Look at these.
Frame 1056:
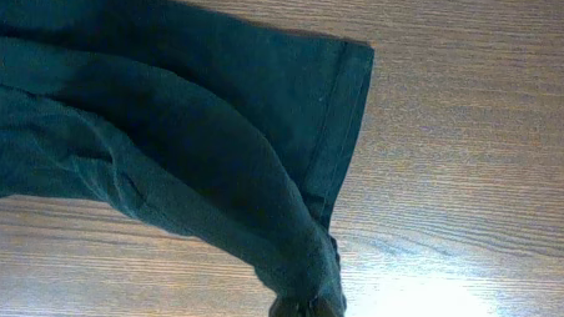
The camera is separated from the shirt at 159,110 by 344 millimetres.
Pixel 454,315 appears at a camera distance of 357 millimetres.
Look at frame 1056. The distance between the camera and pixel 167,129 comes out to 344 millimetres.
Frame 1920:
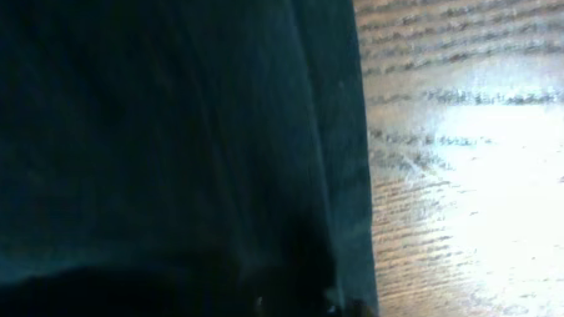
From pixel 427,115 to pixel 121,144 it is 66 millimetres.
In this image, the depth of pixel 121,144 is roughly 88 millimetres.
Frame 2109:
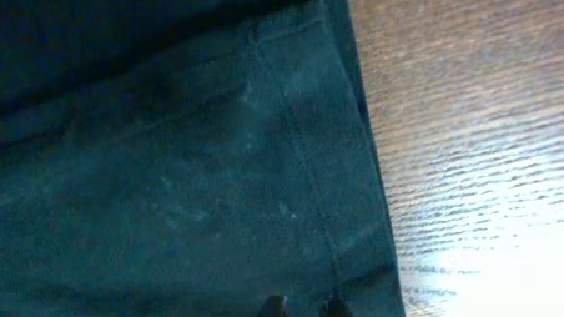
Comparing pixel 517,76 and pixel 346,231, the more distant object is pixel 346,231.
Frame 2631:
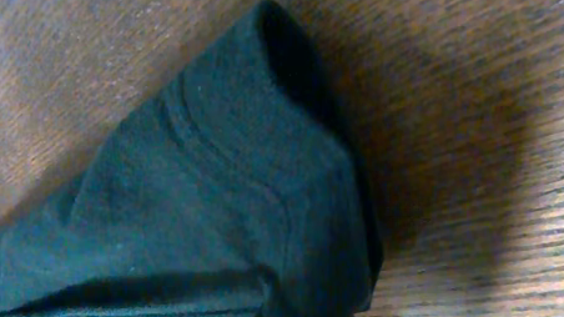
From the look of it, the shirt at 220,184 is 93 millimetres from the camera.
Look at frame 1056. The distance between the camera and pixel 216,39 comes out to 347 millimetres.
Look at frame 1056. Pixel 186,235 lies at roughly 352 millimetres from the camera.
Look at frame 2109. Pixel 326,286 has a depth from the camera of 168 millimetres.
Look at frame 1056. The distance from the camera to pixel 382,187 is 354 millimetres.
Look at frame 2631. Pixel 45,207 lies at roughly 141 millimetres from the camera.
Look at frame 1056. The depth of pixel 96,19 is 347 millimetres.
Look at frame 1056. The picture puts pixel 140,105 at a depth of 344 millimetres.
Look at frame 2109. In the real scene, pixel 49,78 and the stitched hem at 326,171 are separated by 113 millimetres, point to point.
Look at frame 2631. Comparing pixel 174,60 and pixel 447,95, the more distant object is pixel 174,60.
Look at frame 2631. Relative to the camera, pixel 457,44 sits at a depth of 61 millimetres.
